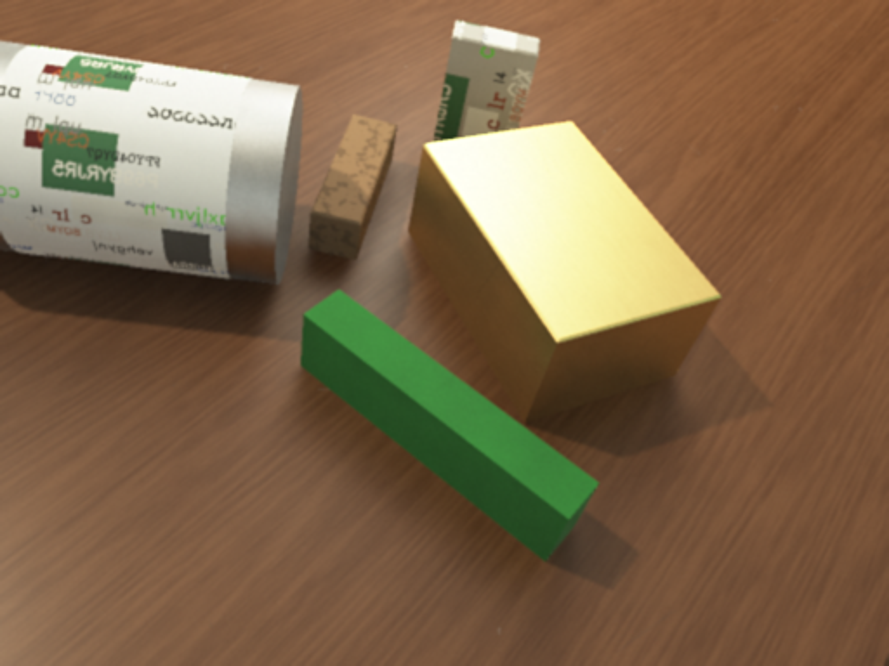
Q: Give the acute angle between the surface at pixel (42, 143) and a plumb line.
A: approx. 46 degrees
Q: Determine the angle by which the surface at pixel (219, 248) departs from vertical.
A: approx. 2 degrees
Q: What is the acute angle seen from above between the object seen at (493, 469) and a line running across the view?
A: approx. 39 degrees
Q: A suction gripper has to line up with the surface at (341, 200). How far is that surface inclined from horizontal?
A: approx. 0 degrees
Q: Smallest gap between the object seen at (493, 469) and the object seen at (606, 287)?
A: approx. 1.9 centimetres
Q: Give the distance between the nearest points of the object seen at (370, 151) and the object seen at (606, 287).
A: approx. 1.5 centimetres
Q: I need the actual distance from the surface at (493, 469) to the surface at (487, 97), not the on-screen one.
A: approx. 16.7 centimetres
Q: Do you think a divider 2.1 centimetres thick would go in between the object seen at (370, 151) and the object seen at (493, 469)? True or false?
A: true
